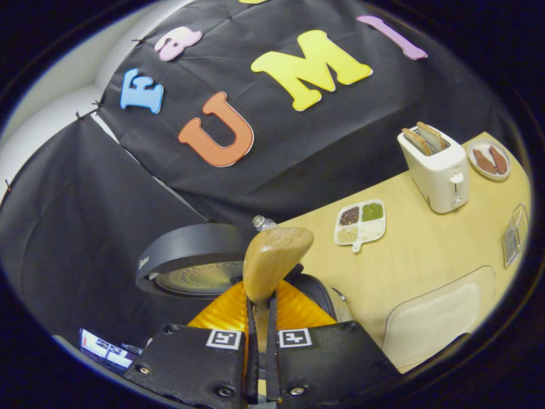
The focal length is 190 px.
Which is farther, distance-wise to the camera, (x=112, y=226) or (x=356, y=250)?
(x=112, y=226)

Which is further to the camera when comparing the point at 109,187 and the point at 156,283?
the point at 109,187

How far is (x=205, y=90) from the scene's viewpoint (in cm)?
56.8

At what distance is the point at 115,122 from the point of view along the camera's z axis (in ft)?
2.019

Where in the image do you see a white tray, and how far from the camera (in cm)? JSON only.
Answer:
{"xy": [361, 224], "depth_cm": 49.5}

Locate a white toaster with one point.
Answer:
(435, 167)

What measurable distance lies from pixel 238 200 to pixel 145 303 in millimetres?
886

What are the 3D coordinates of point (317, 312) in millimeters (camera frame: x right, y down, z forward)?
(28, 71, 88)

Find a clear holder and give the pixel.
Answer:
(515,236)

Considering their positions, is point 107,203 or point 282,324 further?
point 107,203

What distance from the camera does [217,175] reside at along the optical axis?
0.793 meters

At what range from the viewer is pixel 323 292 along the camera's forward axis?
265mm

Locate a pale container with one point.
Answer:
[435, 321]

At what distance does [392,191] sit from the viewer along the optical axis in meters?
0.510

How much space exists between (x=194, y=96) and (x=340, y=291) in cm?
92.1

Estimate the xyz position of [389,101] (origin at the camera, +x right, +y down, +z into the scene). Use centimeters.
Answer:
(43.4, -41.8, 44.9)

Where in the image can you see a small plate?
[489, 160]

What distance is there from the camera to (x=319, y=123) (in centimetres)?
58.8

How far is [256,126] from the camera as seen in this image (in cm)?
64.2

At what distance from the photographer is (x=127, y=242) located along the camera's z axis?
0.705 meters

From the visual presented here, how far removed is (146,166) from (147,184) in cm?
19.1

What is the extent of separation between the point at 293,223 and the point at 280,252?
2.217 ft
